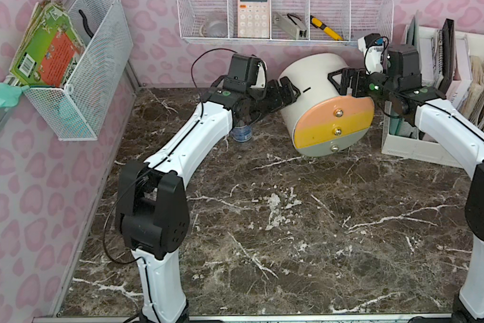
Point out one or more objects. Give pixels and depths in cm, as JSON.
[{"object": "green red booklet", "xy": [50, 48], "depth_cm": 74.5}, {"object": "clear tape roll", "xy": [218, 28], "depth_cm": 99.8}, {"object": "pink white calculator", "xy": [252, 7], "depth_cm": 96.6}, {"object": "grey stapler", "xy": [288, 23], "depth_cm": 102.2}]
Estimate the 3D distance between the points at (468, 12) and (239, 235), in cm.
92.3
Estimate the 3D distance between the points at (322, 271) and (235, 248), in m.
0.218
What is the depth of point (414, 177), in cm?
99.9
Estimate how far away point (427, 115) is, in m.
0.651
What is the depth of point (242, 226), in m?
0.911
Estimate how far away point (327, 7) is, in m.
1.015
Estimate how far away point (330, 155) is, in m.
1.042
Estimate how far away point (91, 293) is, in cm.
81.7
